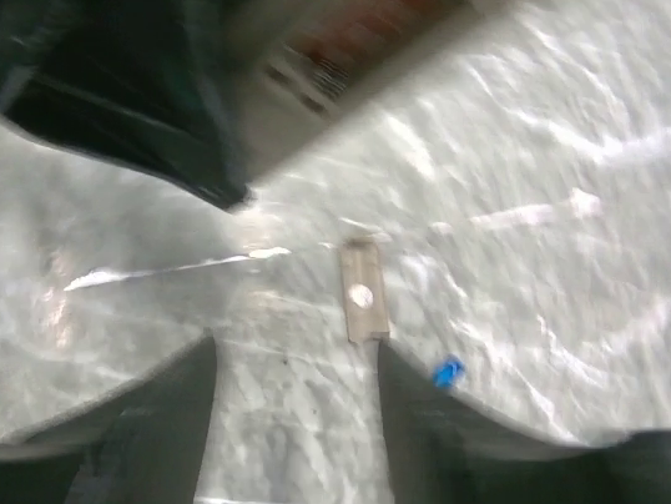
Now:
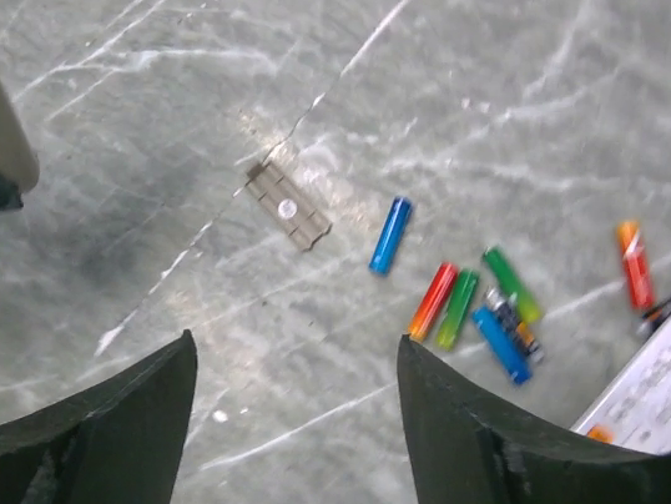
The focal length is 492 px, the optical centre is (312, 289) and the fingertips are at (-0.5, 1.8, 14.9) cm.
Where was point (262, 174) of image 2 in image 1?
[359, 248]
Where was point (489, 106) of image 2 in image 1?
[555, 338]
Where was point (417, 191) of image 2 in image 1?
[469, 362]
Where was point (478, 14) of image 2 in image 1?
[588, 263]
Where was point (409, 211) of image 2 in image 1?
[456, 376]
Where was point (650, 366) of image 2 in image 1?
out of view
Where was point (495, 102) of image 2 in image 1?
[559, 339]
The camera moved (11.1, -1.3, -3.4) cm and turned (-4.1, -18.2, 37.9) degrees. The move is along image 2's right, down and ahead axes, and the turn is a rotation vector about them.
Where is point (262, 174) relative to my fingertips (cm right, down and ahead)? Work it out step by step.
In image 1: (359, 248)
Lens distortion: small
With the camera's turn undone = (359, 248) rotated by (4.1, 18.2, -37.9) degrees = (465, 135)
Parallax in x = 465 - 262 = 203 px
Pixels from centre = 465 - 312 = 153 px
Depth = (focal length · move right - pixels from centre · move ahead) / parallax = (492 · 11.1 - 153 · (-3.4)) / 203 = (5461.2 - (-520.2)) / 203 = 5981.4 / 203 = 29.5 cm
Right of the camera = (x - centre x) · depth / focal length = (262 - 312) · 29.5 / 492 = -3.0 cm
Down from the camera = (y - centre y) · depth / focal length = (174 - 289) · 29.5 / 492 = -6.9 cm
From the fingertips = (right, down, depth) - fingertips = (-3.0, -6.9, 29.5) - (-0.5, 1.8, 14.9) = (-2.5, -8.7, 14.6) cm
Between the fingers? no
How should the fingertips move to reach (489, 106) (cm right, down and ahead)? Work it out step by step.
In image 1: (555, 338)
Lens distortion: small
With the camera's turn undone = (555, 338) rotated by (4.1, 18.2, -37.9) degrees = (744, 53)
Parallax in x = 744 - 489 = 255 px
Pixels from centre = 744 - 312 = 432 px
Depth = (focal length · move right - pixels from centre · move ahead) / parallax = (492 · 11.1 - 432 · (-3.4)) / 255 = (5461.2 - (-1468.8)) / 255 = 6930 / 255 = 27.2 cm
Right of the camera = (x - centre x) · depth / focal length = (489 - 312) · 27.2 / 492 = 9.8 cm
Down from the camera = (y - centre y) · depth / focal length = (106 - 289) · 27.2 / 492 = -10.1 cm
From the fingertips = (right, down, depth) - fingertips = (9.8, -10.1, 27.2) - (-0.5, 1.8, 14.9) = (10.3, -11.9, 12.3) cm
Between the fingers? no
